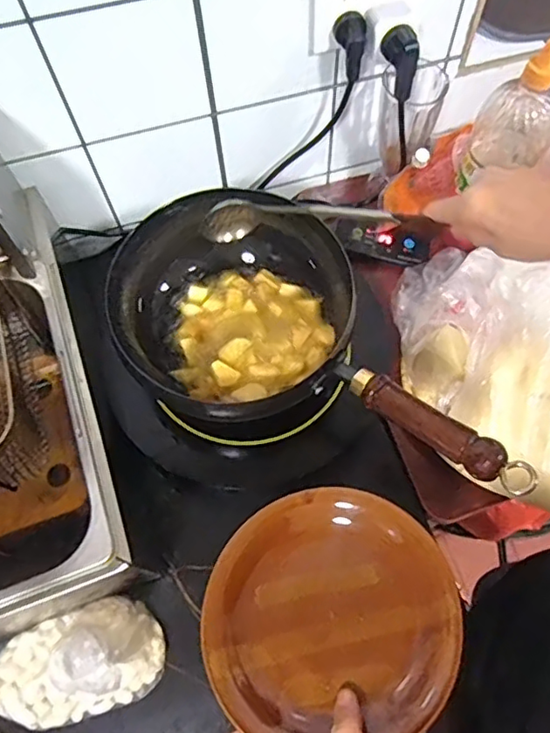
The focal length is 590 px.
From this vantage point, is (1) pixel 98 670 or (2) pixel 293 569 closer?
(2) pixel 293 569

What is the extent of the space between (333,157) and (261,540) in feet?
1.821

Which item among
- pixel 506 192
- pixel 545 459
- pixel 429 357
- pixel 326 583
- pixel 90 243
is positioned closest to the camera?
pixel 506 192

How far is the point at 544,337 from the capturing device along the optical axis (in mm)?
602

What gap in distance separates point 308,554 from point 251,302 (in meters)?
0.301

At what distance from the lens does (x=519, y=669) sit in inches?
19.98

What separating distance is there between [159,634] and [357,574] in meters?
0.270

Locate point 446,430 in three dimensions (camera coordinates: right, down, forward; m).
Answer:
(0.144, 0.053, 0.481)

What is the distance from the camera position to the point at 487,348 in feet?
2.081

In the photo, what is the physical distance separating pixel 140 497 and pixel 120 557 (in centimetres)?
20.5

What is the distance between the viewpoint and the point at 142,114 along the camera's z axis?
2.231 ft

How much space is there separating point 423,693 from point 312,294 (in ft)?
1.347

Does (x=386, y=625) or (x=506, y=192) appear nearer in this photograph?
(x=506, y=192)

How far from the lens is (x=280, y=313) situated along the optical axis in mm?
654

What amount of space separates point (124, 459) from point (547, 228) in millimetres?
549

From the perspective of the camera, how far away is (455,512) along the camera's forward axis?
2.173ft

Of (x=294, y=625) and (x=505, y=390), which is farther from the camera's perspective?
(x=505, y=390)

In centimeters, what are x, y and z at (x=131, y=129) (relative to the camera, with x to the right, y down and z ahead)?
(-16.6, -27.6, 68.6)

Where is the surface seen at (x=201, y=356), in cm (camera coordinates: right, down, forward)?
(-7.9, -1.1, 63.9)

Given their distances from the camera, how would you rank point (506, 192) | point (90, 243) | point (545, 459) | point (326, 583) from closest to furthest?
point (506, 192) < point (326, 583) < point (545, 459) < point (90, 243)

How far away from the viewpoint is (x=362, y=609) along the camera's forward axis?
0.454 m

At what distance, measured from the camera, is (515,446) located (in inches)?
23.63

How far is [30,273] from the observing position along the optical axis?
1.918ft
